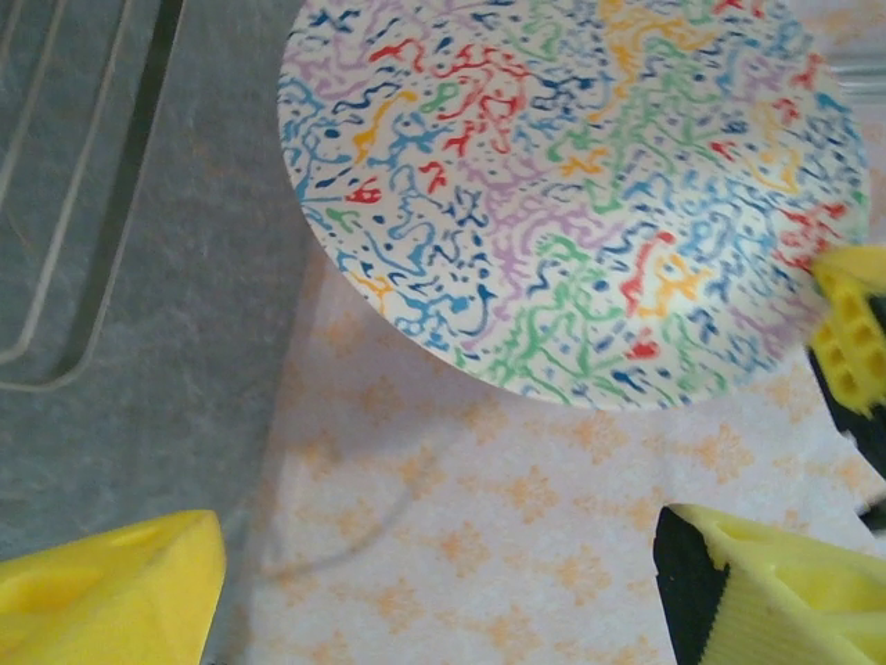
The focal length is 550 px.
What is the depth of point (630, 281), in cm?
21.5
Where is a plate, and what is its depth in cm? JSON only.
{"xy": [586, 197], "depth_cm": 22.3}
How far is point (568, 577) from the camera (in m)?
0.55
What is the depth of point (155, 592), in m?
0.07
